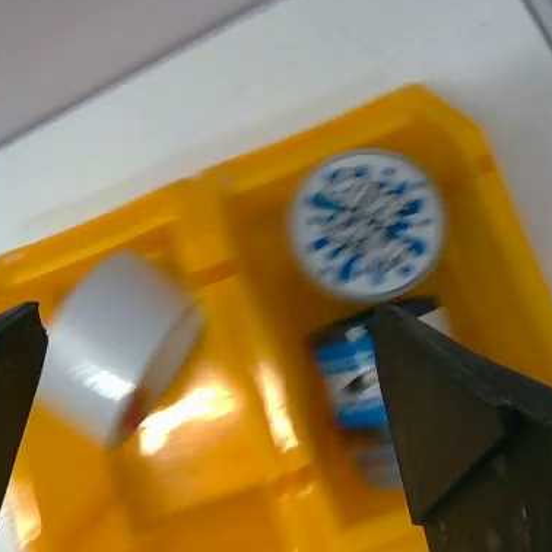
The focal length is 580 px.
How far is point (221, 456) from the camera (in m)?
0.309
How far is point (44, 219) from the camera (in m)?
0.340
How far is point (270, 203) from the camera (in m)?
0.295
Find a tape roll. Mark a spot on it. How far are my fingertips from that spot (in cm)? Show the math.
Where the fingertips would meet: at (206, 317), depth ≈ 14.9 cm
Tape roll: at (123, 335), depth ≈ 24.2 cm
Forward = object depth - fingertip depth = 24.2 - 14.9 = 9.3 cm
Right of the fingertips ≈ -3.9 cm
Down from the fingertips ≈ 1.9 cm
Distance = √(forward² + right² + down²) = √(9.3² + (-3.9)² + 1.9²) = 10.3 cm
